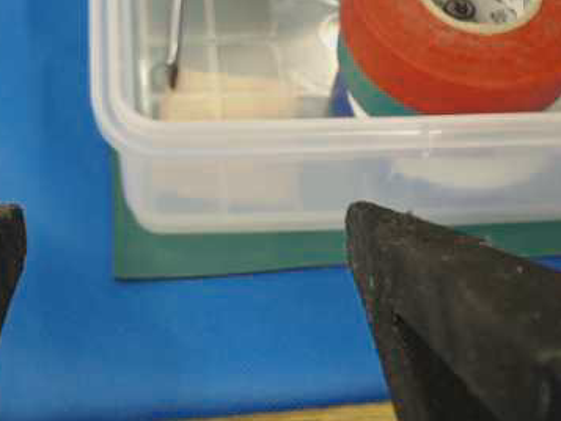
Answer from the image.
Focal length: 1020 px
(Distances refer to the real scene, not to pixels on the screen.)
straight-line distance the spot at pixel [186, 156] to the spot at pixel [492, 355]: 6.9 inches.
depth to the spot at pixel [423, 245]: 5.0 inches.
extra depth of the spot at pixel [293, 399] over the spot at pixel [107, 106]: 1.9 inches.
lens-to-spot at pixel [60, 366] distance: 12.3 inches.
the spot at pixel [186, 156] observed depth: 10.6 inches.
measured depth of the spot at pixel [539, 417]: 3.6 inches.
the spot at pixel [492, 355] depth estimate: 4.0 inches.
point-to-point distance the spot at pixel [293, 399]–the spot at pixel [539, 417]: 9.0 inches.
